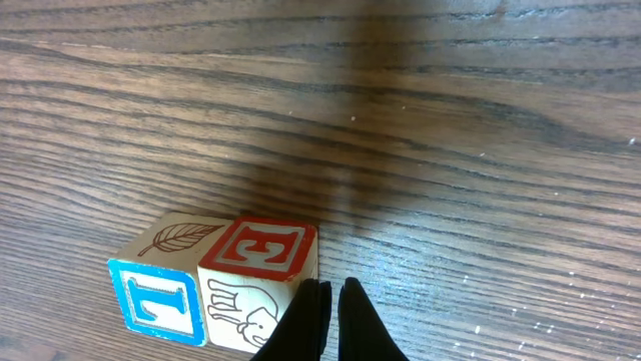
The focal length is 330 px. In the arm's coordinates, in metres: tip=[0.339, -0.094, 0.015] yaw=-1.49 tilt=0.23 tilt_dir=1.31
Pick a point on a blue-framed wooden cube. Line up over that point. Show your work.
Blue-framed wooden cube: pixel (160, 307)
Spot straight below the gripper: (332, 254)
Gap right in the picture ≈ -0.048 m
Gap up in the picture ≈ -0.008 m
Picture right, in the arm's axes = (cos(yaw), sin(yaw)) = (cos(-1.49), sin(-1.49)) = (0.081, -0.997)
Picture up, in the arm's axes = (-sin(yaw), cos(yaw)) = (0.997, 0.081)
Move = gap right × picture right + gap up × picture up = -0.048 × (0.081, -0.997) + (-0.008) × (0.997, 0.081) = (-0.012, 0.047) m
Target = tip + move = (0.339, -0.094) + (-0.012, 0.047) = (0.327, -0.047) m
Length of the move = √((-0.012)² + 0.047²) = 0.049 m
Lined up before the move (within 0.02 m)? 0.049 ≥ 0.02, so no
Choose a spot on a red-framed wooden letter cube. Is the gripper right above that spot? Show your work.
Red-framed wooden letter cube: pixel (262, 250)
Spot straight below the gripper: (332, 254)
Gap right in the picture ≈ -0.017 m
Gap up in the picture ≈ 0.010 m
Picture right, in the arm's axes = (cos(yaw), sin(yaw)) = (cos(-1.49), sin(-1.49)) = (0.081, -0.997)
Picture up, in the arm's axes = (-sin(yaw), cos(yaw)) = (0.997, 0.081)
Move = gap right × picture right + gap up × picture up = -0.017 × (0.081, -0.997) + 0.010 × (0.997, 0.081) = (0.009, 0.018) m
Target = tip + move = (0.339, -0.094) + (0.009, 0.018) = (0.348, -0.076) m
Length of the move = √(0.009² + 0.018²) = 0.02012 m
Lined up (within 0.02 m)? 0.02012 ≥ 0.02, so no
